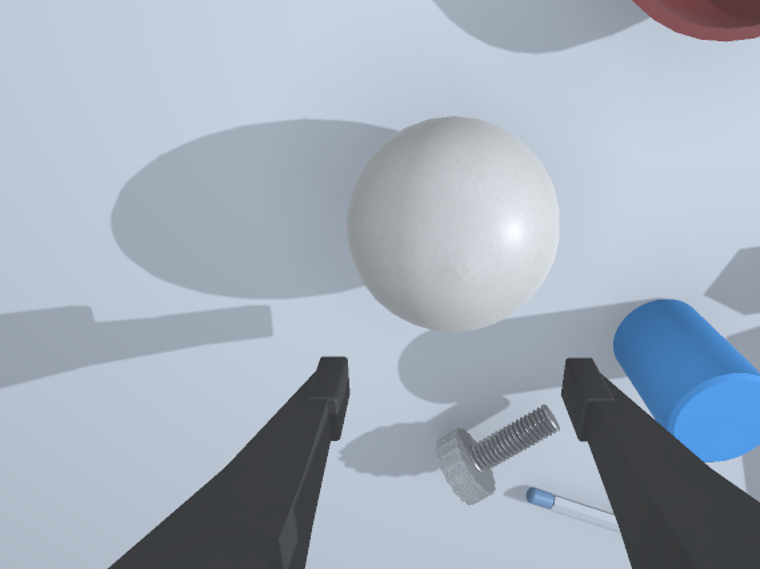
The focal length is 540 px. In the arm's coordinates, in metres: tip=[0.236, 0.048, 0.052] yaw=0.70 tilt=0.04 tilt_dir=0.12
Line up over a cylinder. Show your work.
Cylinder: at (695, 380)
Going straight down, the gripper lands at: (442, 286)
Error right in the image ≈ 0.073 m
Error up in the image ≈ -0.009 m
Image right, in the arm's axes = (cos(yaw), sin(yaw)) = (cos(0.70), sin(0.70)) = (0.765, 0.644)
Image up, in the arm's axes = (-sin(yaw), cos(yaw)) = (-0.644, 0.765)
Move = error right × image right + error up × image up = 0.073 × (0.765, 0.644) + (-0.009) × (-0.644, 0.765) = (0.062, 0.040) m
New position = tip + move = (0.236, 0.048) + (0.062, 0.040) = (0.298, 0.088) m
Distance to move = √(0.062² + 0.040²) = 0.074 m
Lined up already (within 0.02 m)? 0.074 ≥ 0.02, so no
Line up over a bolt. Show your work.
Bolt: at (495, 449)
Going straight down, the gripper lands at: (442, 286)
Error right in the image ≈ 0.020 m
Error up in the image ≈ -0.063 m
Image right, in the arm's axes = (cos(yaw), sin(yaw)) = (cos(0.70), sin(0.70)) = (0.765, 0.644)
Image up, in the arm's axes = (-sin(yaw), cos(yaw)) = (-0.644, 0.765)
Move = error right × image right + error up × image up = 0.020 × (0.765, 0.644) + (-0.063) × (-0.644, 0.765) = (0.056, -0.035) m
New position = tip + move = (0.236, 0.048) + (0.056, -0.035) = (0.292, 0.013) m
Distance to move = √(0.056² + (-0.035)²) = 0.066 m
Lined up already (within 0.02 m)? 0.066 ≥ 0.02, so no
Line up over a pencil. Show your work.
Pencil: at (571, 508)
Going straight down, the gripper lands at: (442, 286)
Error right in the image ≈ 0.059 m
Error up in the image ≈ -0.109 m
Image right, in the arm's axes = (cos(yaw), sin(yaw)) = (cos(0.70), sin(0.70)) = (0.765, 0.644)
Image up, in the arm's axes = (-sin(yaw), cos(yaw)) = (-0.644, 0.765)
Move = error right × image right + error up × image up = 0.059 × (0.765, 0.644) + (-0.109) × (-0.644, 0.765) = (0.115, -0.045) m
New position = tip + move = (0.236, 0.048) + (0.115, -0.045) = (0.351, 0.003) m
Distance to move = √(0.115² + (-0.045)²) = 0.123 m
Lined up already (within 0.02 m)? 0.123 ≥ 0.02, so no
